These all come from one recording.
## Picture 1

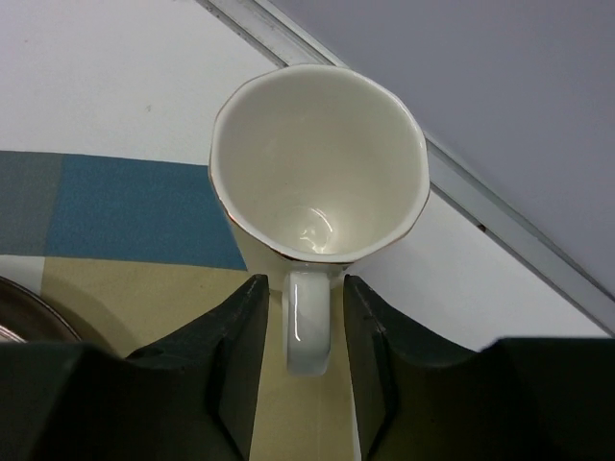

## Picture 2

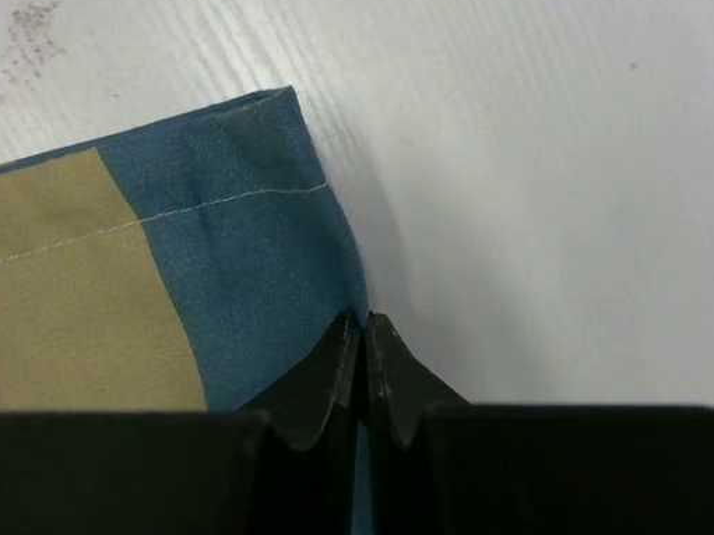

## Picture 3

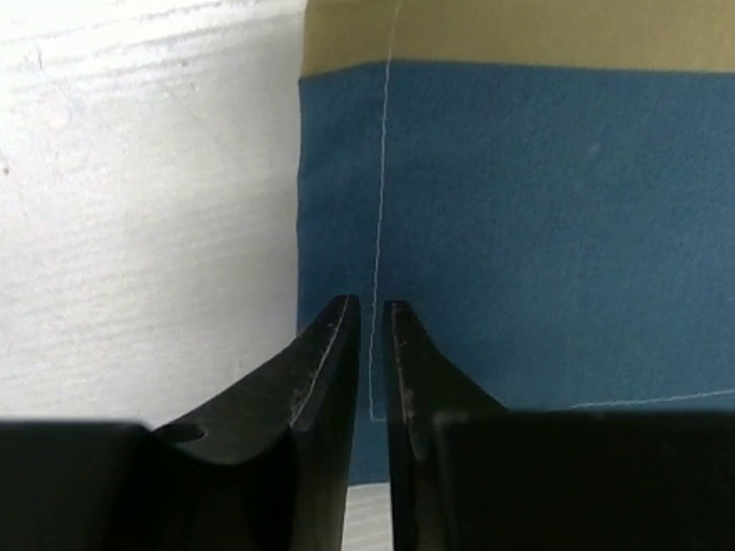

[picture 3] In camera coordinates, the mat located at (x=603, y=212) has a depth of 6.3 in.
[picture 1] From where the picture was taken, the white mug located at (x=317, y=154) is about 6.9 in away.
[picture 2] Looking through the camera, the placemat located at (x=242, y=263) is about 5.9 in away.
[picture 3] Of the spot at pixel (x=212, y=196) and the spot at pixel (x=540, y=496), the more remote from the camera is the spot at pixel (x=212, y=196).
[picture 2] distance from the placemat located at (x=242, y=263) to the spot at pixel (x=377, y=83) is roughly 2.4 in
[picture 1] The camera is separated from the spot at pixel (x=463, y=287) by 10.1 in.
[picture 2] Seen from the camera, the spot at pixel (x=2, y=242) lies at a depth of 5.8 in.
